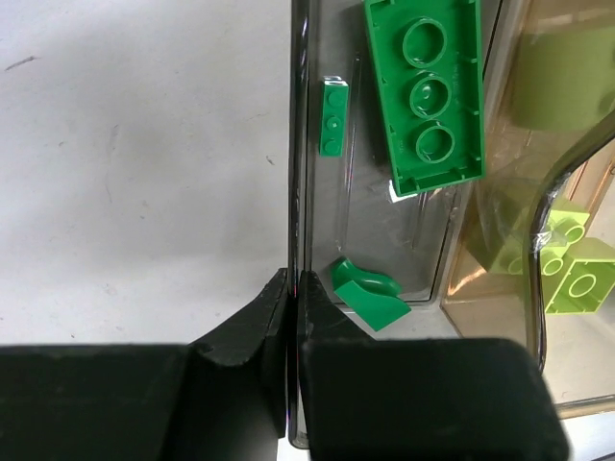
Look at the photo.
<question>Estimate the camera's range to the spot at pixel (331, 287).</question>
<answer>~168 millimeters.</answer>
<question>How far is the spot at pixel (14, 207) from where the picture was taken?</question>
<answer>~133 millimeters.</answer>
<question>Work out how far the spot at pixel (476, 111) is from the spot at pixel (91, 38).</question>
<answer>~121 millimeters.</answer>
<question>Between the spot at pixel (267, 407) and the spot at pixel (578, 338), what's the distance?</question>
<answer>~233 millimeters.</answer>
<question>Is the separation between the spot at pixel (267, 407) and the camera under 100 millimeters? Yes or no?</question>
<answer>Yes.</answer>
